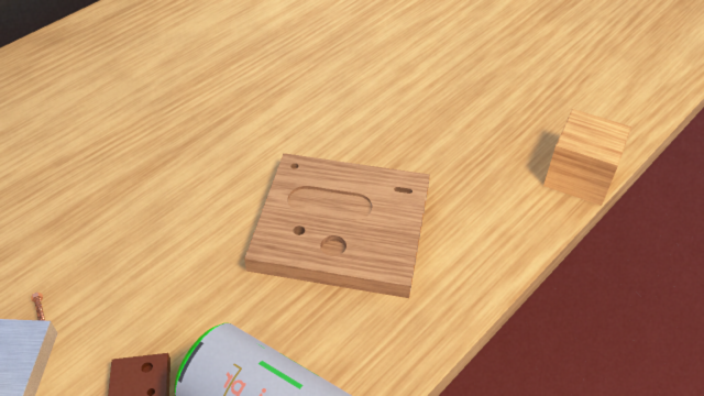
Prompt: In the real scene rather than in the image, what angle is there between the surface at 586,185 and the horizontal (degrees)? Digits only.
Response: 90

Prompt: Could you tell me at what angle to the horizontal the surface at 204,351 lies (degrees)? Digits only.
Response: 8

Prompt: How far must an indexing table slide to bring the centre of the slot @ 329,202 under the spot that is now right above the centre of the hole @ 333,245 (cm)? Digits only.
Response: 4.9

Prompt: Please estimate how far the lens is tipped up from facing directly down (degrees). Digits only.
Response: 41

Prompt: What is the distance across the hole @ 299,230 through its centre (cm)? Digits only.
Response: 1.1

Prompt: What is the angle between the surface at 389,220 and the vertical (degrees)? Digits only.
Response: 90

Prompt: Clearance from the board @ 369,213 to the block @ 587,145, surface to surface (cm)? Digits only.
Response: 10.9

